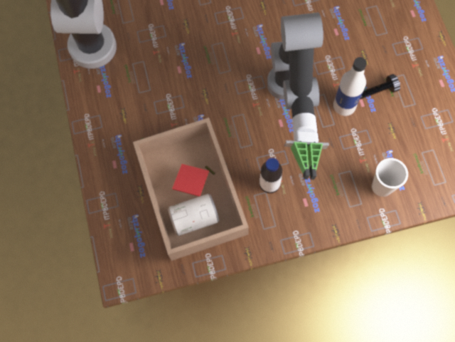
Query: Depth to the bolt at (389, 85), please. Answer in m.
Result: Depth: 1.62 m.
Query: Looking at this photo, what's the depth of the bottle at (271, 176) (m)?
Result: Its depth is about 1.45 m.
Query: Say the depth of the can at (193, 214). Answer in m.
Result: Its depth is about 1.47 m.
